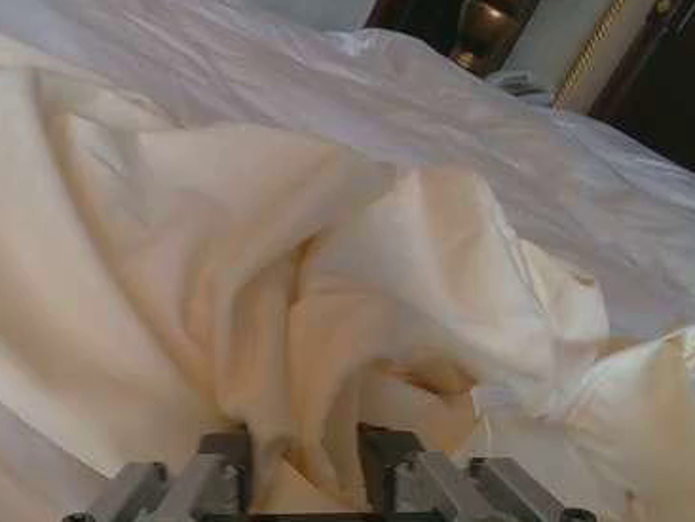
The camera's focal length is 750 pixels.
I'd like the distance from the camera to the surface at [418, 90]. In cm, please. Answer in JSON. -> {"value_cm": 152.1}
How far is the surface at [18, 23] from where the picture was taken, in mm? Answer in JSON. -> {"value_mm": 582}
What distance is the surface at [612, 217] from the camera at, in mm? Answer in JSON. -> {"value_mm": 1012}
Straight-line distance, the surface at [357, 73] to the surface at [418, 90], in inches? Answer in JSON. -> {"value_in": 9.2}
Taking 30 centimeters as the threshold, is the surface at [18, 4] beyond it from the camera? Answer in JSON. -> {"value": true}
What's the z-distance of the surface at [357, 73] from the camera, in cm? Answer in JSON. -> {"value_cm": 132.2}
